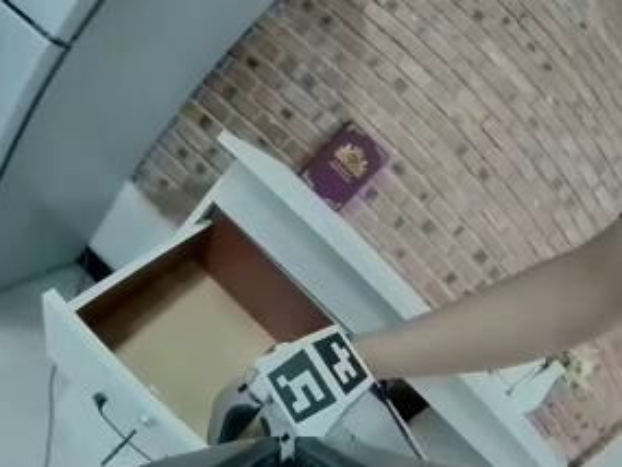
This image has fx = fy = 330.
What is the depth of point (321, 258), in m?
0.451
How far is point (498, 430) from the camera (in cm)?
43.9
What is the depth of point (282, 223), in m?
0.454
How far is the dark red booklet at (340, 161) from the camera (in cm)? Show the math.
Physical size ≈ 16.0 cm
Edges: (324, 145), (364, 185)
Size in pixels = √((364 − 324)² + (185 − 145)²) = 57 px
Depth = focal length × physical size ÷ size in pixels = 330 × 16.0 ÷ 57 = 92.6 cm
